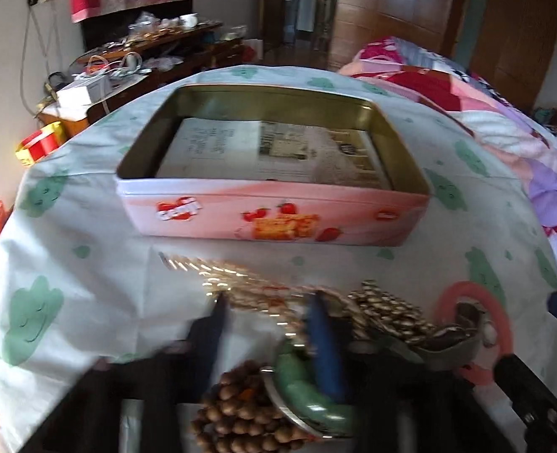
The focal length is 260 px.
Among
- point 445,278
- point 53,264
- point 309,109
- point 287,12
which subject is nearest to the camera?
point 53,264

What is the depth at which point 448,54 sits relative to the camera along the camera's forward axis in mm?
1757

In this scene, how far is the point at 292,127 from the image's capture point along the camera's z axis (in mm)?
256

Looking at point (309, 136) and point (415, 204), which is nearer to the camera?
point (415, 204)

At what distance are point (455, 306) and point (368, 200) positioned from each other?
92 mm

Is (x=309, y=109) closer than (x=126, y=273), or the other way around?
(x=126, y=273)

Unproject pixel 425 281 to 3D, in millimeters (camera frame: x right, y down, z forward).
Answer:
(101, 37, 153)

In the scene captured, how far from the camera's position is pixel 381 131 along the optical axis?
0.215 m

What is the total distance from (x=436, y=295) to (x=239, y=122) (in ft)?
0.777

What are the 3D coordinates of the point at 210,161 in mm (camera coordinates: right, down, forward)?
(-57, -55, 208)

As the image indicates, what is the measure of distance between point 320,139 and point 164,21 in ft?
4.560

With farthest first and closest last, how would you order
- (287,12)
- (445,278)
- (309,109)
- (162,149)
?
(287,12), (309,109), (162,149), (445,278)

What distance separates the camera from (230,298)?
12.4 cm

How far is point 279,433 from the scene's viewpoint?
7.9 cm

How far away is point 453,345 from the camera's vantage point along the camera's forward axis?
3.76 inches

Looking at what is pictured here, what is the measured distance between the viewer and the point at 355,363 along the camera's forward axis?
74mm

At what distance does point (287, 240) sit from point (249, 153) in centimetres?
9.9

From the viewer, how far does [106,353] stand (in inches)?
3.80

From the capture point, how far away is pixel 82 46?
30.33 inches

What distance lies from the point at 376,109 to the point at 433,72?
69.8 centimetres

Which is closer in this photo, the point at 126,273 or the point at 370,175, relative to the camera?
the point at 126,273

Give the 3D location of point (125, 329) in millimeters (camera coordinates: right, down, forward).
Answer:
(-79, 54, 110)

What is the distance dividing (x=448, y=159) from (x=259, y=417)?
32.1 cm
